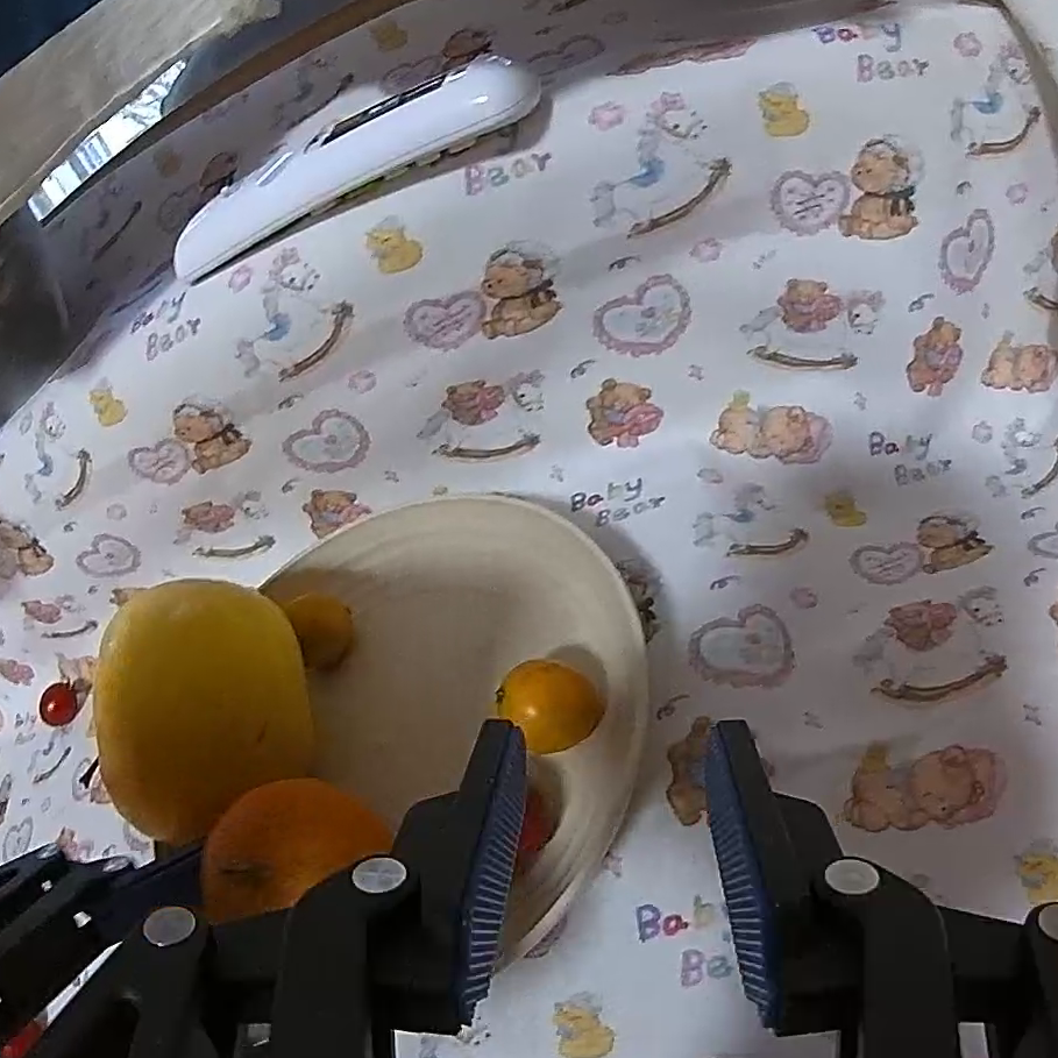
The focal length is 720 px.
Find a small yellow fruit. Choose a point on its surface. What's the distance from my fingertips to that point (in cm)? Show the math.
Where the fingertips would meet: pixel (622, 752), depth ≈ 12.9 cm
Small yellow fruit: pixel (554, 703), depth ≈ 19.7 cm
Ahead = object depth − fingertip depth = 19.7 − 12.9 = 6.8 cm
Right of the fingertips ≈ -1.8 cm
Down from the fingertips ≈ 0.5 cm
Total distance = √(ahead² + right² + down²) = √(6.8² + (-1.8)² + 0.5²) = 7.1 cm
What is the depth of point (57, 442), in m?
0.225
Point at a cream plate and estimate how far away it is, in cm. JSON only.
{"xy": [456, 587], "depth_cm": 26.1}
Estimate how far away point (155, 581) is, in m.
0.300
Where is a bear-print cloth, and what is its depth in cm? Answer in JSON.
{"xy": [767, 309], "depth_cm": 24.7}
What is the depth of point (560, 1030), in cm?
15.7
